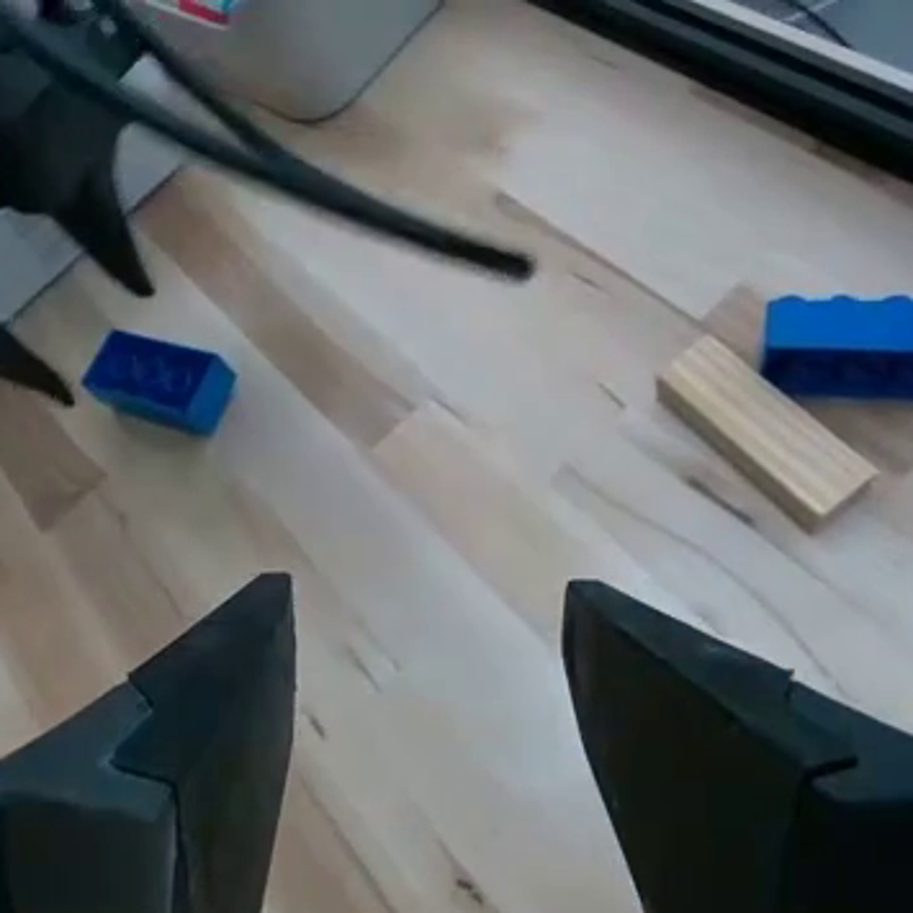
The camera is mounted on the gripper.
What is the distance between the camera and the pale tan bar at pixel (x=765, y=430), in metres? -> approximately 0.284 metres
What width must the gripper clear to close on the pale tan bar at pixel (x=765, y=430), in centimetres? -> approximately 2.8 centimetres
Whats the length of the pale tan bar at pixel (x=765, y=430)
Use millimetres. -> approximately 75 millimetres
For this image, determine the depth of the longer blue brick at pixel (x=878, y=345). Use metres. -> approximately 0.266 metres
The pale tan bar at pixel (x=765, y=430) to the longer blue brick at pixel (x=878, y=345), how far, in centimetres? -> approximately 4.3 centimetres
